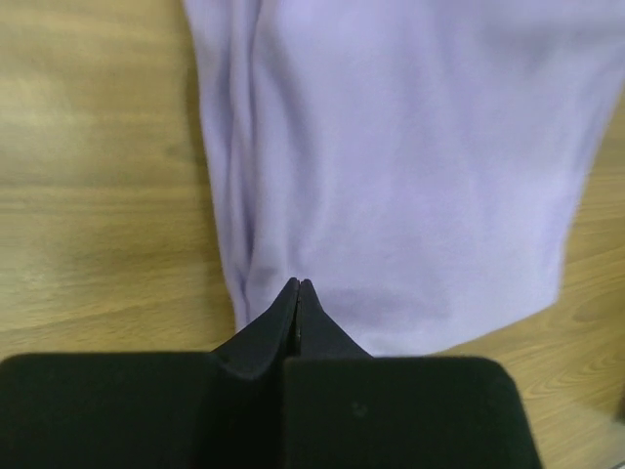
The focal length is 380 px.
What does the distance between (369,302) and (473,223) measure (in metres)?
0.079

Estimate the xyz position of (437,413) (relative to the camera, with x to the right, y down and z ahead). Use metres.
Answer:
(0.010, 0.014, 0.031)

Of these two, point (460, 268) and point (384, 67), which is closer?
point (384, 67)

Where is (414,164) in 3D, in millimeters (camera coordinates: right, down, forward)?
(52, -39, 201)

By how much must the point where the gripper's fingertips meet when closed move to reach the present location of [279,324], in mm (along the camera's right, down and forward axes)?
(-3, 3, -52)

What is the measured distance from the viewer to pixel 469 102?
0.667ft

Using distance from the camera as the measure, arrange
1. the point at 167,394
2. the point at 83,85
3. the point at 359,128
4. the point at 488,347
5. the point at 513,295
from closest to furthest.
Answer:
the point at 167,394, the point at 83,85, the point at 359,128, the point at 513,295, the point at 488,347

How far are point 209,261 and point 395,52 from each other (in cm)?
13.0

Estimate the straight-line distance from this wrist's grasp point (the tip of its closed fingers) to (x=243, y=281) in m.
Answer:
0.040

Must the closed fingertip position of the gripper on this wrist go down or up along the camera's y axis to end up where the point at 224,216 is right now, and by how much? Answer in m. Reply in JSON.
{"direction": "up", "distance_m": 0.029}

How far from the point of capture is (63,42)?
0.130 meters

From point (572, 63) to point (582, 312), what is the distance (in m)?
0.221

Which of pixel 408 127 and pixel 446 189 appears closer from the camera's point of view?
pixel 408 127

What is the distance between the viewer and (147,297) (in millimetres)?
168

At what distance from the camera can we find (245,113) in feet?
0.514

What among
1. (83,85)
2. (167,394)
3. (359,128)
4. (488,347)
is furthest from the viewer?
(488,347)

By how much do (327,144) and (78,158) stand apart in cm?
10.0

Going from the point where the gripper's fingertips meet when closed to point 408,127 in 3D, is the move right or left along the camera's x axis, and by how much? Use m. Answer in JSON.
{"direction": "right", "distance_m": 0.053}

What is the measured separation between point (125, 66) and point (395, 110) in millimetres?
119

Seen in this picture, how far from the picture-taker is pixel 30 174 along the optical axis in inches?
5.38

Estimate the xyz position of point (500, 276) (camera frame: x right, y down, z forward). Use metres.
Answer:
(0.120, 0.024, 0.246)

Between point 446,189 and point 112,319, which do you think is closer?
point 112,319

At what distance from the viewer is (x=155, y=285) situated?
0.168 m

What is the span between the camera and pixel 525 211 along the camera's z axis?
0.241 meters

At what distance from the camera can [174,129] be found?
0.502ft

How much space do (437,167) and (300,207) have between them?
0.083m

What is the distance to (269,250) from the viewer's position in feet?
0.569
